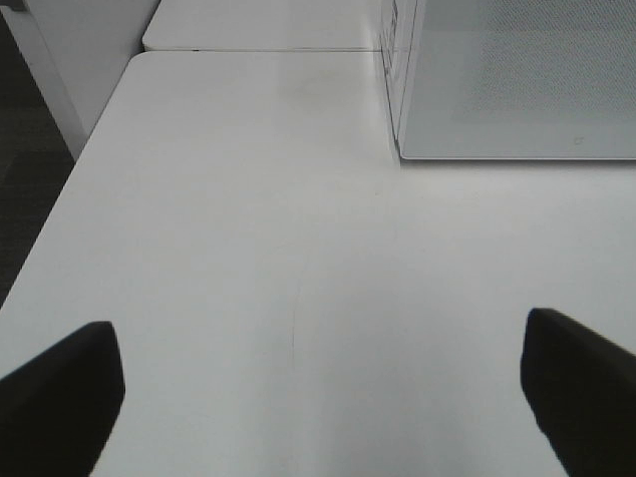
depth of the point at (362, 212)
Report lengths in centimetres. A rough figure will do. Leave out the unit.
50
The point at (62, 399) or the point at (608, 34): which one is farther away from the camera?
point at (608, 34)
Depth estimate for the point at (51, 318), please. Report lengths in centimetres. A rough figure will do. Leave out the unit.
42
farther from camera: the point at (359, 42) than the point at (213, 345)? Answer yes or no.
yes
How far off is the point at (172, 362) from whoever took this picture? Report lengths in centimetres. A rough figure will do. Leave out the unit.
40
